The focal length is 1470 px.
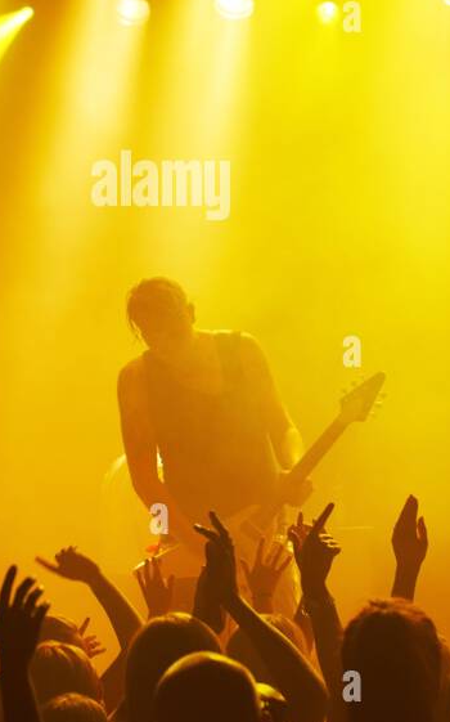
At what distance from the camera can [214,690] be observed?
2413 millimetres

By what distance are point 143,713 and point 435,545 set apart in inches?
317

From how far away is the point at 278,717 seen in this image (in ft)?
9.52

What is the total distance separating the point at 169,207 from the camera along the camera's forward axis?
11.7 m

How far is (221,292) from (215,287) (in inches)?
2.6

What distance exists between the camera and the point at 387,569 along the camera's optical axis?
9674mm

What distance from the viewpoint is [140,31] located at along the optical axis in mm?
10770

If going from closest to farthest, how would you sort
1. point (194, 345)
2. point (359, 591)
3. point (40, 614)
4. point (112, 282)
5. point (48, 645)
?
point (40, 614) → point (48, 645) → point (194, 345) → point (359, 591) → point (112, 282)

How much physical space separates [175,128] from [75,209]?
1.00 m

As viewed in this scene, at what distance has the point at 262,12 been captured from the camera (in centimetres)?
1073

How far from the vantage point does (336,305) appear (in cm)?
1161

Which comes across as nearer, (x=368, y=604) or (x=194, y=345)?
(x=368, y=604)

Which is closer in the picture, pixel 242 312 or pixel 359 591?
pixel 359 591

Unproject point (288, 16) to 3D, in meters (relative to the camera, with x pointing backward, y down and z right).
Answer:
(-10.79, -2.56, 0.47)

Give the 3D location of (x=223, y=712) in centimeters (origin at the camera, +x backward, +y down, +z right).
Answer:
(-241, 56, 0)

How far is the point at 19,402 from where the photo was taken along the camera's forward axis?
11251mm

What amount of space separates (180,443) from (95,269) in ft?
16.2

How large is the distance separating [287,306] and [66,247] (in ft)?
5.93

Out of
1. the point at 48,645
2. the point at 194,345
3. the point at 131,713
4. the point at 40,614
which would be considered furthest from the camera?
the point at 194,345

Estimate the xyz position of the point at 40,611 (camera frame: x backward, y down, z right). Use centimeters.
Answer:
(-246, 41, -31)

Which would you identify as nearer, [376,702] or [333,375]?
[376,702]

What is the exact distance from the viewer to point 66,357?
1143 cm

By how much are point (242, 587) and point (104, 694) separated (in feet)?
5.88
